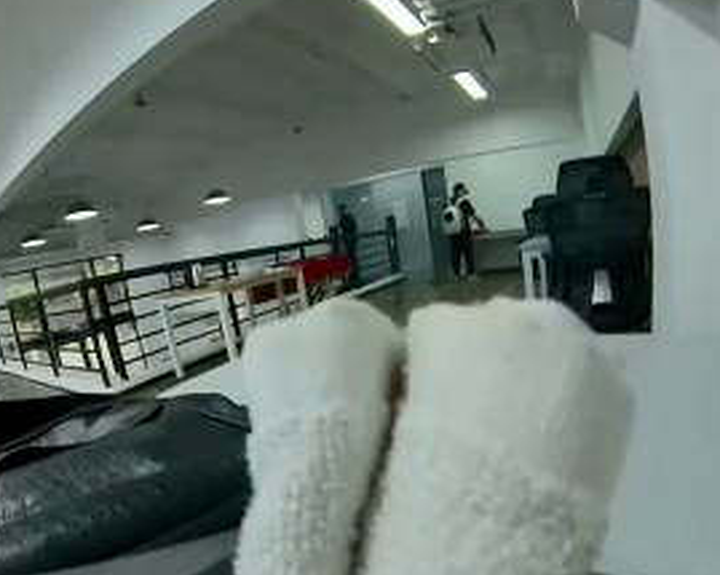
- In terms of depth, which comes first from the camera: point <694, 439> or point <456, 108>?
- point <694, 439>
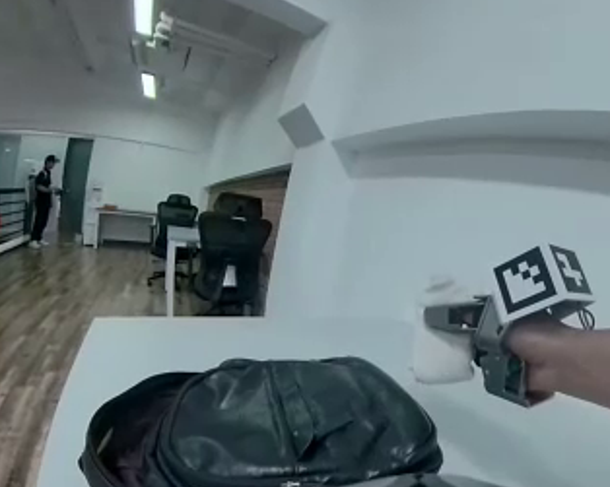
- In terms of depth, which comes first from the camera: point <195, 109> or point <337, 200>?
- point <337, 200>
